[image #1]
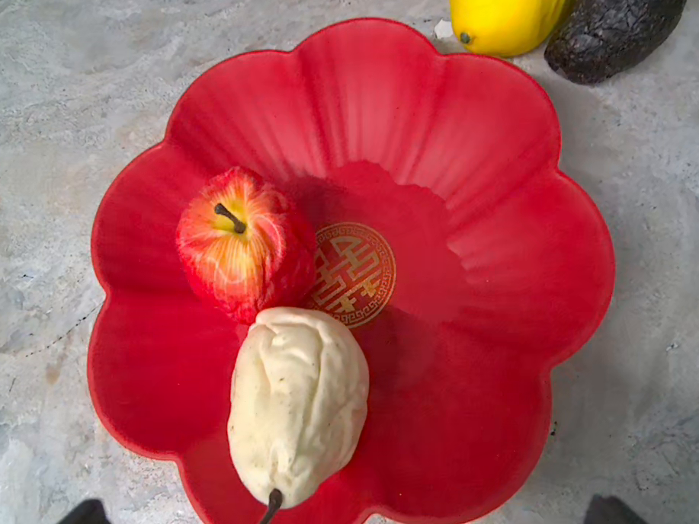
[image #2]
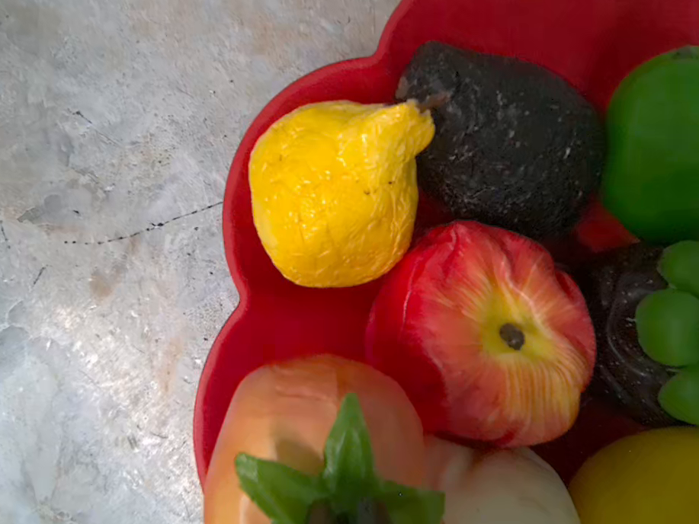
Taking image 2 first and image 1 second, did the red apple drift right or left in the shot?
Left
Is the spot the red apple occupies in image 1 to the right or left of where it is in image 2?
Left
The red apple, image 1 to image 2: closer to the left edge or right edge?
Right edge
